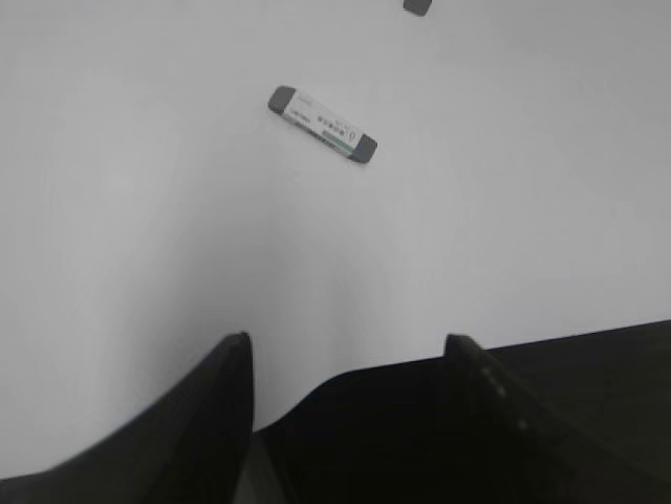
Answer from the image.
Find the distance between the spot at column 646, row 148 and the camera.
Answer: 359 mm.
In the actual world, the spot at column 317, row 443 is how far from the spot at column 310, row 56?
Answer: 217 mm.
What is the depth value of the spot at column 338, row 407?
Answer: 289 mm.
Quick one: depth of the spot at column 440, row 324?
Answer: 309 mm.
